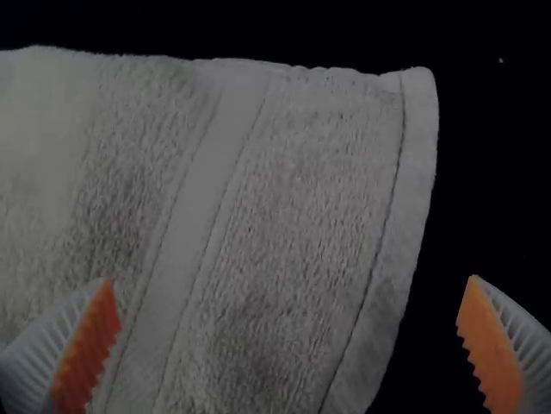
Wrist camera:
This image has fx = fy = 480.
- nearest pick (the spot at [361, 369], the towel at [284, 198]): spot at [361, 369]
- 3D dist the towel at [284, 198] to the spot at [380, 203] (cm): 3
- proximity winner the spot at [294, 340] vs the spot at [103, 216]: spot at [294, 340]
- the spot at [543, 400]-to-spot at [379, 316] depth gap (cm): 6
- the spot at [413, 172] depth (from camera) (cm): 16
